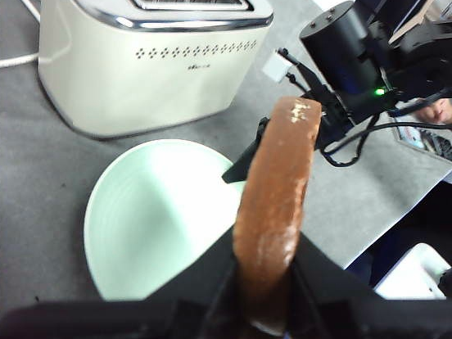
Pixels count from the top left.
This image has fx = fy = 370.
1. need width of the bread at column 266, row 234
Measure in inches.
0.6 in
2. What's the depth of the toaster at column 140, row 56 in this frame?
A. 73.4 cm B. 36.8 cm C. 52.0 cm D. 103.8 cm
B
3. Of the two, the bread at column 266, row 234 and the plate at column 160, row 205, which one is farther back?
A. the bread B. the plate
B
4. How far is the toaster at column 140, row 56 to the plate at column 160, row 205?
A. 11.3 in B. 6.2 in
B
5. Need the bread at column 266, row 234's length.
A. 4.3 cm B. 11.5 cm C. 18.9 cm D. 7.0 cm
D
